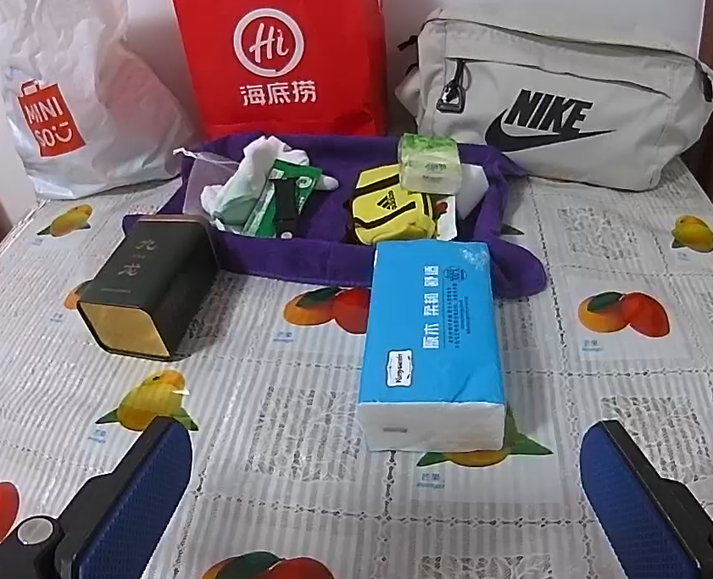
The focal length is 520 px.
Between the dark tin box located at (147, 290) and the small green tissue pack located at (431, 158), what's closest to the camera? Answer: dark tin box
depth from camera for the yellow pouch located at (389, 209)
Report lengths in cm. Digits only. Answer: 47.2
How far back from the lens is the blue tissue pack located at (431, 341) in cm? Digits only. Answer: 32.1
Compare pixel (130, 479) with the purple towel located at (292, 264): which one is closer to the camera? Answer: pixel (130, 479)
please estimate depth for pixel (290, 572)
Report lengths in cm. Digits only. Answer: 27.3
